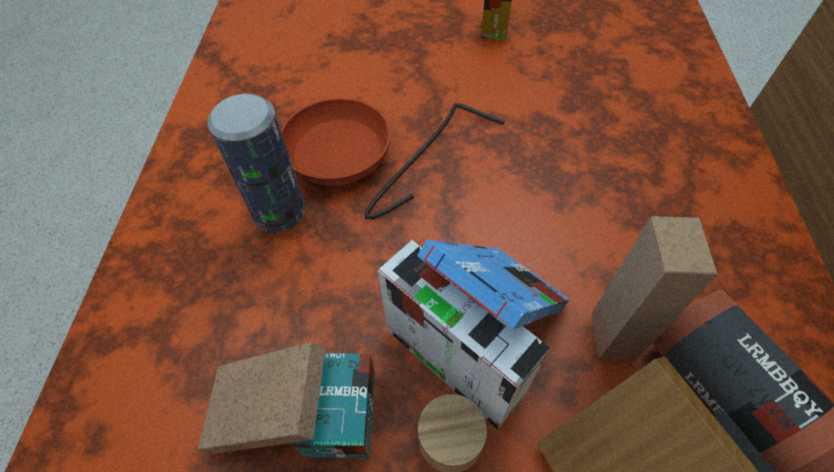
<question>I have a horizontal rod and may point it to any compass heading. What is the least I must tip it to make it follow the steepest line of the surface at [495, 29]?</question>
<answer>90°</answer>
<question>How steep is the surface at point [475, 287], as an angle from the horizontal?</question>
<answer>39°</answer>
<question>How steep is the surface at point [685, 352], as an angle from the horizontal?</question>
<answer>68°</answer>
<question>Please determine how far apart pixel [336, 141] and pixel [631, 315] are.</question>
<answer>357 millimetres</answer>
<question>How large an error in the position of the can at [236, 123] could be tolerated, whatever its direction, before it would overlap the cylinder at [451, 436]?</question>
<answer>221 millimetres</answer>
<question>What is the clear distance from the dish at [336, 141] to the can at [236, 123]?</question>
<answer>12 millimetres</answer>
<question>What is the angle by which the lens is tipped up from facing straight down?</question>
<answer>34°</answer>
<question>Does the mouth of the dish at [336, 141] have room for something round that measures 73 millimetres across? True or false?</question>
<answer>True</answer>
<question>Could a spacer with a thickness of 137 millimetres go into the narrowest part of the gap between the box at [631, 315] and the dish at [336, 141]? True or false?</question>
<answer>True</answer>
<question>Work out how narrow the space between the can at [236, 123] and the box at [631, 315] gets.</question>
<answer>287 millimetres</answer>
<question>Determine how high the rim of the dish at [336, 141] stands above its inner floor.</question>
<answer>21 millimetres</answer>
